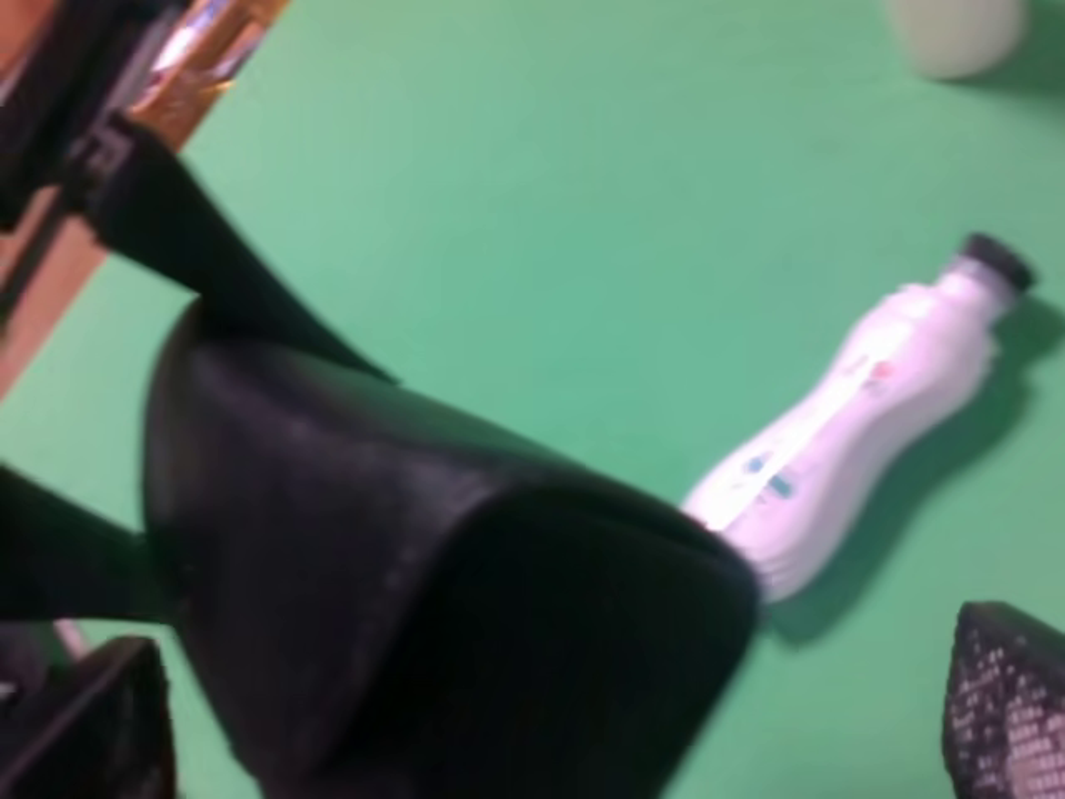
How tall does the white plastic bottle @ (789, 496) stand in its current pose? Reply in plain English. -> It stands 4.0cm high.
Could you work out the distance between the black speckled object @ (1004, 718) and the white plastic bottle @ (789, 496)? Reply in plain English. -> That's roughly 22.6cm.
